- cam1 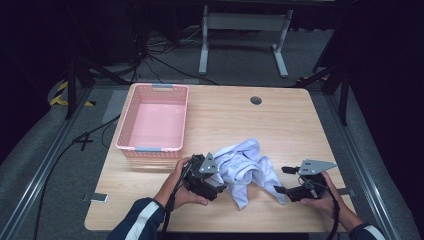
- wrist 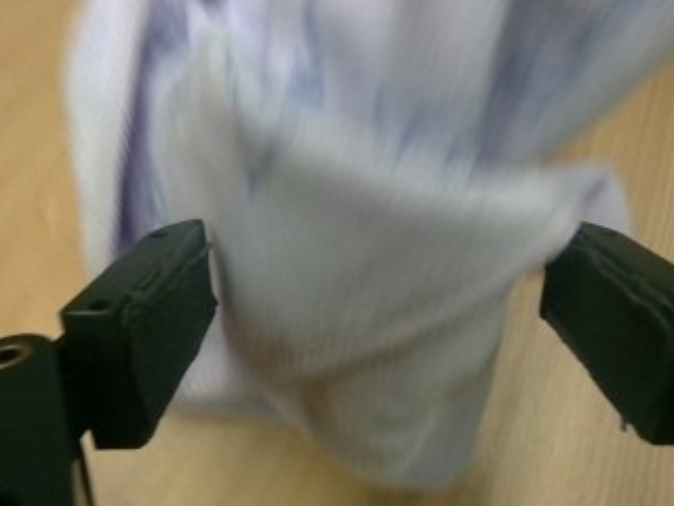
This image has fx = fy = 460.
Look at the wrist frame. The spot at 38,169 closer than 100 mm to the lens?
No.
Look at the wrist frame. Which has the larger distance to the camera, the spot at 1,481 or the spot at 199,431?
The spot at 199,431.
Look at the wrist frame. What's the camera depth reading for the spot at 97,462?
146 mm.
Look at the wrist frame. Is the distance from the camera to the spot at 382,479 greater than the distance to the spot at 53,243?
No.
